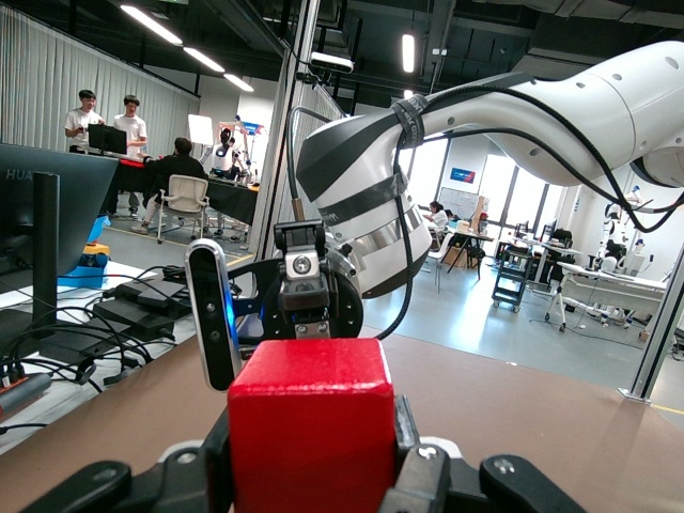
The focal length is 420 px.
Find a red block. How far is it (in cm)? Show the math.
Location: (312, 428)
Opposite edges: (229, 425), (394, 425)
Apparent size = 394 − 229 = 165 px
Real size ≈ 5.1 cm
Distance = focal length × real size / apparent size = 420 × 5.1 / 165 = 13.0 cm
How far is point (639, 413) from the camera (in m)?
1.08
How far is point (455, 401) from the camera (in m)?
0.94
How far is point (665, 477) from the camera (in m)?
0.80
